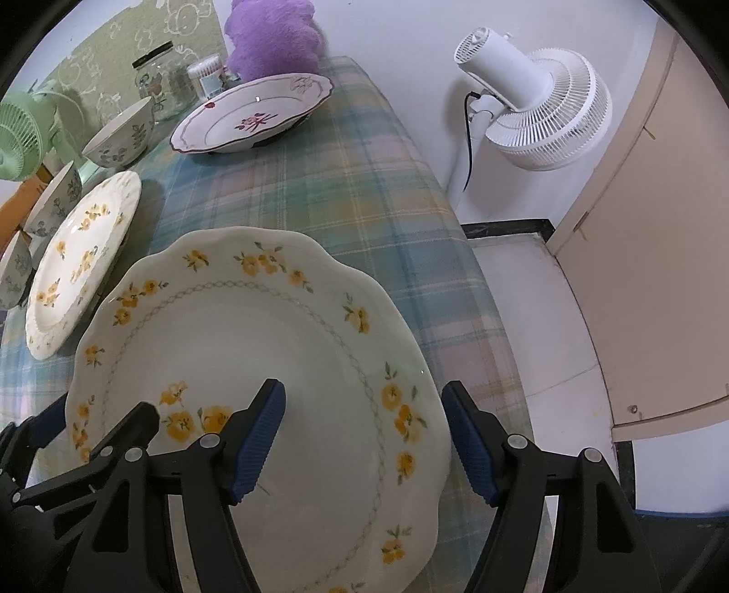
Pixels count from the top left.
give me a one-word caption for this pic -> Tableware
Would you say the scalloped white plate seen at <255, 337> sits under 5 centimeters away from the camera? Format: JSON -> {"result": false}
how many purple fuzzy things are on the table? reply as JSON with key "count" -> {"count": 1}
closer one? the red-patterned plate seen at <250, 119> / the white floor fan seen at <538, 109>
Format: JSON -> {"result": "red-patterned plate"}
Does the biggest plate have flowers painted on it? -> Yes, it has yellow-orange flowers on it.
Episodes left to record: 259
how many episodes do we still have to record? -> 259 episodes
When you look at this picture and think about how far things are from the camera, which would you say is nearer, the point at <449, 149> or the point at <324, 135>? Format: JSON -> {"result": "point at <324, 135>"}
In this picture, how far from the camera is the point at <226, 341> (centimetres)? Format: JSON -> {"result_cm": 13.1}
